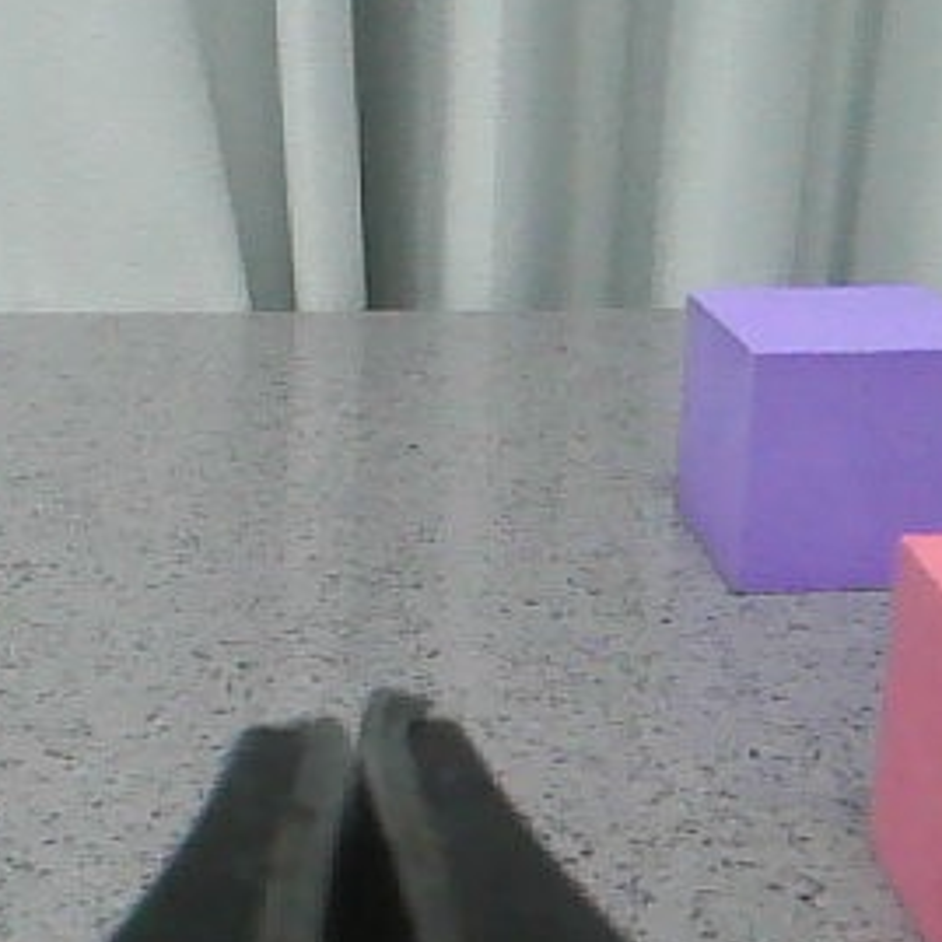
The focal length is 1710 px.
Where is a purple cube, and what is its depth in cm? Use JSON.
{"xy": [845, 418], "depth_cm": 39.4}
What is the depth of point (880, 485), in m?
0.40
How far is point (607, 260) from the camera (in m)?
0.69
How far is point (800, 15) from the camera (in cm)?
64.4
